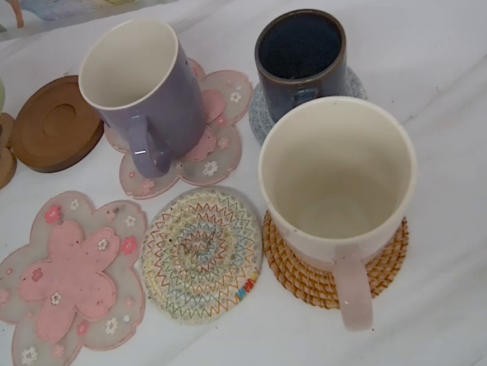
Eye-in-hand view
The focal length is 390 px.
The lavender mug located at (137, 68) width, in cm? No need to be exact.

8cm.

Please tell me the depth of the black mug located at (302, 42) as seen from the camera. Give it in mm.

296mm.

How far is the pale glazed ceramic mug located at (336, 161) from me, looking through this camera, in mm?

259mm.

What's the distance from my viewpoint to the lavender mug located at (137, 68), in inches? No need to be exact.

14in.

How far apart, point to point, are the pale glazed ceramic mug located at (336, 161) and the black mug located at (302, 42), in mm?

97mm.

